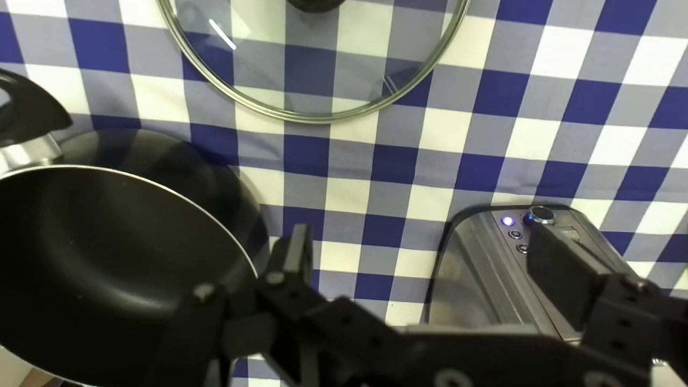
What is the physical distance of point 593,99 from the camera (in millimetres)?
372

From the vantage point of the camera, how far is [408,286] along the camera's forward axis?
18.75 inches

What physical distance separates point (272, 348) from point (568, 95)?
36.9 centimetres

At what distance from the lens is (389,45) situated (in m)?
0.341

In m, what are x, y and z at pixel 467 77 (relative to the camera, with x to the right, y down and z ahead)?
(0.111, -0.107, 0.358)

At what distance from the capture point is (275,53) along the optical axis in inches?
13.42

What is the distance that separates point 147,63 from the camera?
34.1 cm

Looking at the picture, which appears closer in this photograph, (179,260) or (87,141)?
(87,141)

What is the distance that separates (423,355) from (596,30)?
1.231 feet

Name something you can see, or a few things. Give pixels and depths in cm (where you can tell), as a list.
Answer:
- round knob [542, 215]
- blue-white light [507, 221]: 38.4 cm

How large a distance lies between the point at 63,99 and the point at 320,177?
0.241 meters

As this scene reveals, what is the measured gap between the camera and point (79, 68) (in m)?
0.341

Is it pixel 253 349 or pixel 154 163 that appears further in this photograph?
pixel 154 163

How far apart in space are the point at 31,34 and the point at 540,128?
1.505 feet

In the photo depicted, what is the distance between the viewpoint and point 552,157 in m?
0.399

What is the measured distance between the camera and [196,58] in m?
0.336

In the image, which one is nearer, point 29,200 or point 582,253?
point 582,253

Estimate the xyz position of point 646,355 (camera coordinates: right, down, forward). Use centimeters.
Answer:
(6.3, 3.3, 8.2)
